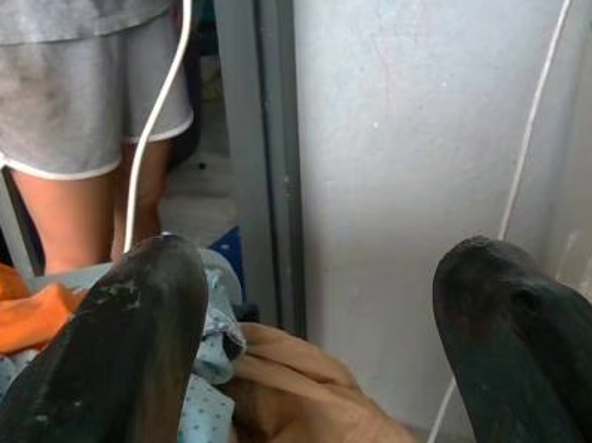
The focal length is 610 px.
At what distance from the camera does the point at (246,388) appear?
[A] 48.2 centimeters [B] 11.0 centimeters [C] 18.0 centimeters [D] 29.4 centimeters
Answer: D
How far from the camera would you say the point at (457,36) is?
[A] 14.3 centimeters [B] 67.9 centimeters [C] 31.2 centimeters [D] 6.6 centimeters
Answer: B
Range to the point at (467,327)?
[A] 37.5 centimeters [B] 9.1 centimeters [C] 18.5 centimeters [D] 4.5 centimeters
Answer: B
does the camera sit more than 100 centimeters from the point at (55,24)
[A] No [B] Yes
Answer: A
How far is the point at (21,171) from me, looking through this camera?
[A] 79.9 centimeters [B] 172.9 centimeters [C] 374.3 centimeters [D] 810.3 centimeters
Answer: A
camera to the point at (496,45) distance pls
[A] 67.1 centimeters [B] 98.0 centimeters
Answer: A
